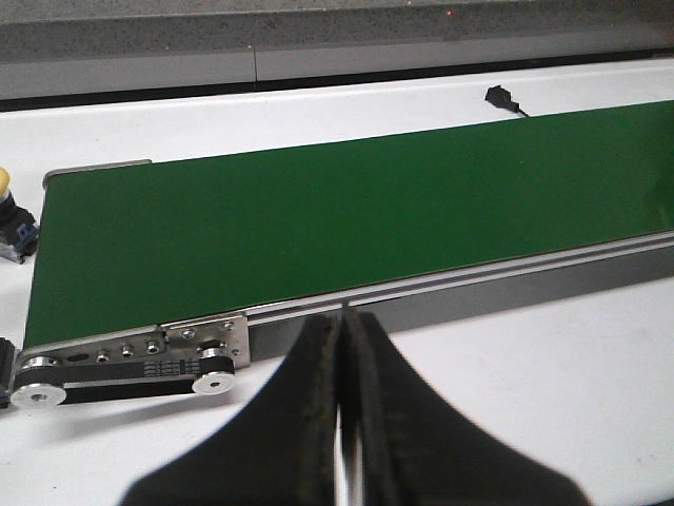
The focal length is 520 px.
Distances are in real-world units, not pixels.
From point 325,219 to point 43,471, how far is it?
24.1 cm

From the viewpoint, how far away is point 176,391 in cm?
32.9

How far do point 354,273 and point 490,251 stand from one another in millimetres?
100

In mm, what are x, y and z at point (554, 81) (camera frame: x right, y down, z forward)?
(271, -185, 650)

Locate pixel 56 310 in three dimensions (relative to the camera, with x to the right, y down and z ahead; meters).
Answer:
(-0.173, 0.049, 0.319)

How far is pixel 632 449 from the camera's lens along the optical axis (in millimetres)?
351

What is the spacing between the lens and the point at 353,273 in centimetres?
35.0

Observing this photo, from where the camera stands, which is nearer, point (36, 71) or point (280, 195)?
point (280, 195)

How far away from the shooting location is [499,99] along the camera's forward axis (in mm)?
603

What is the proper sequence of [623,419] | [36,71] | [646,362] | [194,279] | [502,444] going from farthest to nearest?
[36,71], [646,362], [623,419], [194,279], [502,444]

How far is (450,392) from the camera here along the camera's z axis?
1.219ft

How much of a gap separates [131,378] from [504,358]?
262mm

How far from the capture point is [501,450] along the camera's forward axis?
0.066 meters

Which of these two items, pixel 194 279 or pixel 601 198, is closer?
pixel 194 279

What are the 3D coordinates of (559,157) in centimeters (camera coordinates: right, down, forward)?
(18.8, -6.1, 44.0)

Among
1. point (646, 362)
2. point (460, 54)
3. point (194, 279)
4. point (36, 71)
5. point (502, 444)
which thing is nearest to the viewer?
point (502, 444)

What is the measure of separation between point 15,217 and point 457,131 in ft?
1.207

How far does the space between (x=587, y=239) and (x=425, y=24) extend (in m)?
0.319

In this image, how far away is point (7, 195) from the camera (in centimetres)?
39.1

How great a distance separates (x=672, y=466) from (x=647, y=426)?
0.028 meters

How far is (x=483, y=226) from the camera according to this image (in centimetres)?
38.5

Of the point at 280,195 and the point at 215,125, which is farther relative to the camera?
the point at 215,125

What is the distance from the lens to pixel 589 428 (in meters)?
0.359
